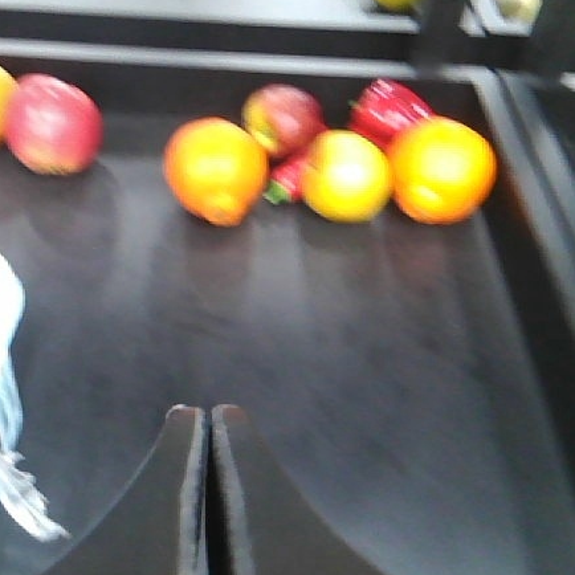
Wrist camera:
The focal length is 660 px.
When the orange at 213,166 is spotted after the round red apple at 54,123 during a straight side-to-side glance across the photo, toward which side, left or right, is the glance moving?
A: left
B: right
B: right
Shifting my gaze from the round red apple at 54,123 to the orange at 213,166 in this shot, do my eyes move right or left?
A: right
B: left
A: right
